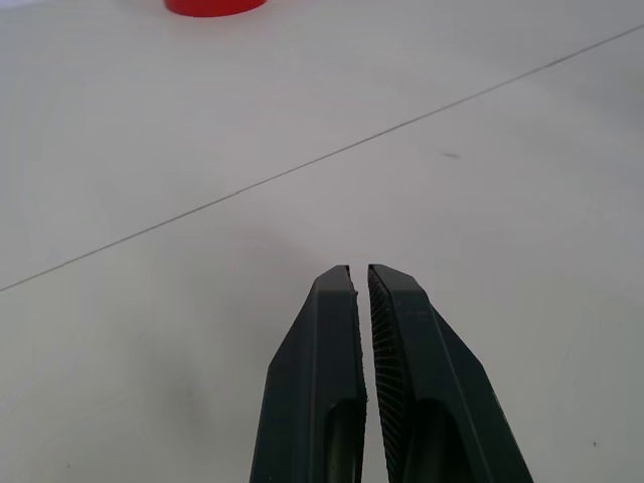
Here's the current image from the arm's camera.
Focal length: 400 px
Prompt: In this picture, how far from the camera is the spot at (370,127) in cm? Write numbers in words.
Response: twenty-four centimetres

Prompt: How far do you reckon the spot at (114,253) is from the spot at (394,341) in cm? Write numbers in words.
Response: seventeen centimetres

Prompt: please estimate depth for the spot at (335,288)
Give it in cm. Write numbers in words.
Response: eight centimetres

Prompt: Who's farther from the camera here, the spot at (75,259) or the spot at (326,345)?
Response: the spot at (75,259)

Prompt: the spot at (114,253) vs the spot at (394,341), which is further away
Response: the spot at (114,253)

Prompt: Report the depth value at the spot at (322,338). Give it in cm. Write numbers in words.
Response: seven centimetres

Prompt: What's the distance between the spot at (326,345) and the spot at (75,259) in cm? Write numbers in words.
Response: seventeen centimetres

